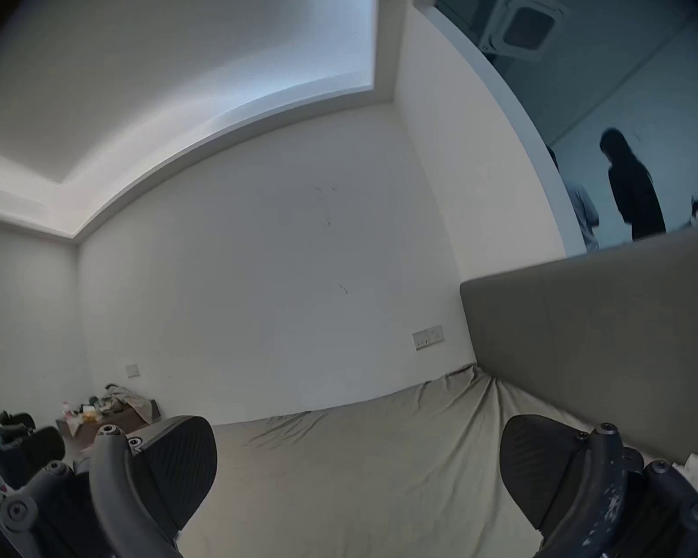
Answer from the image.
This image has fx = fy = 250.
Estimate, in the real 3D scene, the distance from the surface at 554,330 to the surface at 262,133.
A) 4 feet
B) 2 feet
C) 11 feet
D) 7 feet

D

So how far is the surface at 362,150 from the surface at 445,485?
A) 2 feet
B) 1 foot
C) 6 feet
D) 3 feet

C

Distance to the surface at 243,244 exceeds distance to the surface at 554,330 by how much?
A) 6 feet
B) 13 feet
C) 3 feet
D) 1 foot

C

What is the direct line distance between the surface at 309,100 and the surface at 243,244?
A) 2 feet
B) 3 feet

B

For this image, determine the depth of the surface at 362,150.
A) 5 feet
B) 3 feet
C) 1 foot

A

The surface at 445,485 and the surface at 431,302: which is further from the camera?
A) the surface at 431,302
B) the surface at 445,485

A

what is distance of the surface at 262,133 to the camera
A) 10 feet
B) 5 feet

B

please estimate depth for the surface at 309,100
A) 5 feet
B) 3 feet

A

